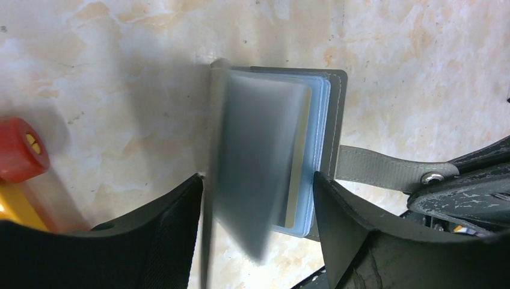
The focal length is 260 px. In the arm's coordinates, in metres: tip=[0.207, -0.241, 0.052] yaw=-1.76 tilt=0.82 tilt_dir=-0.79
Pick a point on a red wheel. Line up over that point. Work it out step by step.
Red wheel: at (23, 153)
Spot straight below the gripper: (259, 178)
Offset right in the image ≈ -0.102 m
Offset up in the image ≈ 0.024 m
Image right, in the arm's axes = (cos(yaw), sin(yaw)) = (cos(-1.76), sin(-1.76)) = (-0.188, -0.982)
Image up, in the arm's axes = (-sin(yaw), cos(yaw)) = (0.982, -0.188)
Move = offset right × image right + offset up × image up = -0.102 × (-0.188, -0.982) + 0.024 × (0.982, -0.188) = (0.043, 0.096) m
New position = tip + move = (0.207, -0.241) + (0.043, 0.096) = (0.250, -0.145) m
Length of the move = √(0.043² + 0.096²) = 0.105 m
Lined up before the move (within 0.02 m)? 0.105 ≥ 0.02, so no
